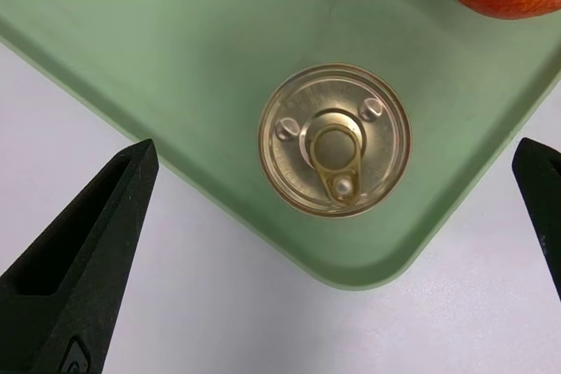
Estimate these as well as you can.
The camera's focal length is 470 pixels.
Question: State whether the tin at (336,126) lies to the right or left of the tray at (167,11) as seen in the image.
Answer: right

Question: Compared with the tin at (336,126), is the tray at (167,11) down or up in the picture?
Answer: up

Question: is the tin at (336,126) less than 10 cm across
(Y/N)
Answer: Y

